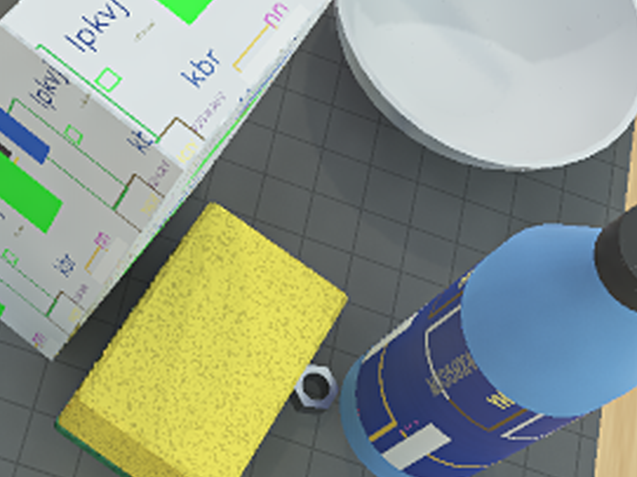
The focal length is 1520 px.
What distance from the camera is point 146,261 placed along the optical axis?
56.9 centimetres

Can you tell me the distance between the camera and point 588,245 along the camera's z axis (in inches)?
18.19

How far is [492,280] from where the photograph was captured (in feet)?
1.57

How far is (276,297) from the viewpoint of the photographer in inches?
21.22

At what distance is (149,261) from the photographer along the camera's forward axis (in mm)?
570

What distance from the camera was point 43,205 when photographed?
0.46 m

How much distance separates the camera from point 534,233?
0.49 meters

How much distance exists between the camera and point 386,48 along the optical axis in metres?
0.65

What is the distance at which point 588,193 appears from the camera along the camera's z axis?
2.160 feet
